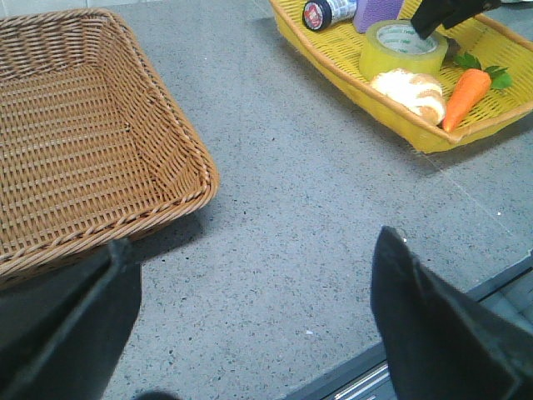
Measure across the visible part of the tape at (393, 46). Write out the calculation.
Physical size ≈ 11.2 cm
Edge pixels: (362, 51), (447, 45)
Size in the image = √((447 − 362)² + (51 − 45)²) = 85 px
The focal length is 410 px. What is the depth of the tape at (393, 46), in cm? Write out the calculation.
Depth = focal length × physical size / size in the image = 410 × 11.2 / 85 = 54.0 cm
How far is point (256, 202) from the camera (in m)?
0.405
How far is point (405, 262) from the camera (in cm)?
9.5
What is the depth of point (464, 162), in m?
0.480
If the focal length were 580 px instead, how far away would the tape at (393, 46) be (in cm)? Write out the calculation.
Depth = focal length × physical size / size in the image = 580 × 11.2 / 85 = 76.4 cm
